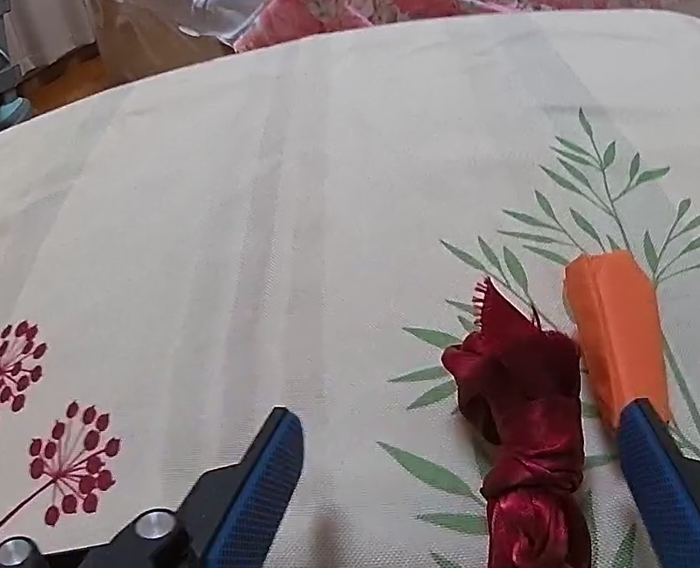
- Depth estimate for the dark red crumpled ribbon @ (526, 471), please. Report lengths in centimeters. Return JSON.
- {"estimate_cm": 10.9}
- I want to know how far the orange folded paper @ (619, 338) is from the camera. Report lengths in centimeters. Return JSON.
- {"estimate_cm": 13.0}
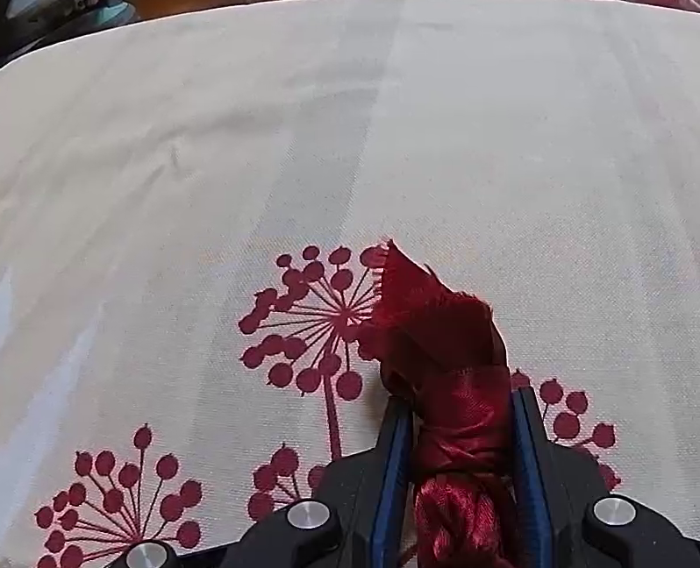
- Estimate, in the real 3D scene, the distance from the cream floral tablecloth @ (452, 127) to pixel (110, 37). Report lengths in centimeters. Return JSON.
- {"estimate_cm": 27.6}
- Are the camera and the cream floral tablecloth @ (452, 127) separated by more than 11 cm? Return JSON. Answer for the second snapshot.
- {"estimate": true}
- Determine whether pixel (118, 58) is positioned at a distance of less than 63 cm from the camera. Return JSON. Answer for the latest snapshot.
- {"estimate": true}
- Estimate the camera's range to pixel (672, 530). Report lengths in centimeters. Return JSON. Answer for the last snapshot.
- {"estimate_cm": 6.2}
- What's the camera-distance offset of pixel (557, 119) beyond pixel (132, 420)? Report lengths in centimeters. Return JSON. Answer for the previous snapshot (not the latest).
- {"estimate_cm": 7.2}
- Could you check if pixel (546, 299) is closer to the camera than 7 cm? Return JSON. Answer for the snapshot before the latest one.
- {"estimate": false}
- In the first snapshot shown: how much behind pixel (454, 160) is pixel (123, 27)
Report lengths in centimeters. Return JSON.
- {"estimate_cm": 127.3}
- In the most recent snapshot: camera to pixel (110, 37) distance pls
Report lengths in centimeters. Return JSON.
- {"estimate_cm": 33.2}
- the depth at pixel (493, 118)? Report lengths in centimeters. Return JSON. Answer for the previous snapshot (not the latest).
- {"estimate_cm": 24.3}
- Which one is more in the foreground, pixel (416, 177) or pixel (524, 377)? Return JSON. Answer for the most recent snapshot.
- {"estimate": "pixel (524, 377)"}
